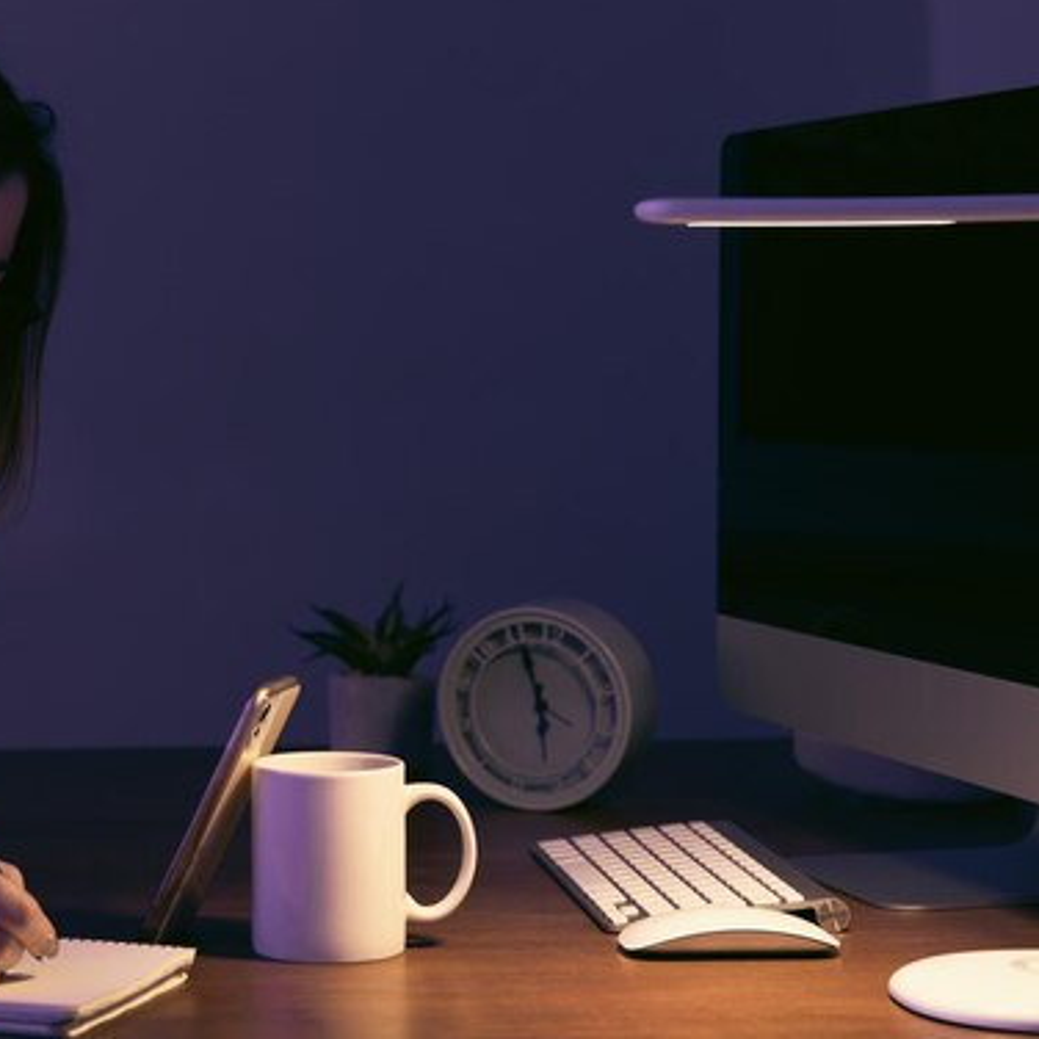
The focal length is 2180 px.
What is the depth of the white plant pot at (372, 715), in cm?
193.0
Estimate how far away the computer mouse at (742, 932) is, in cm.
128.9
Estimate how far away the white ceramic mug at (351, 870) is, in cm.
131.0
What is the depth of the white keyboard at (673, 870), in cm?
147.2
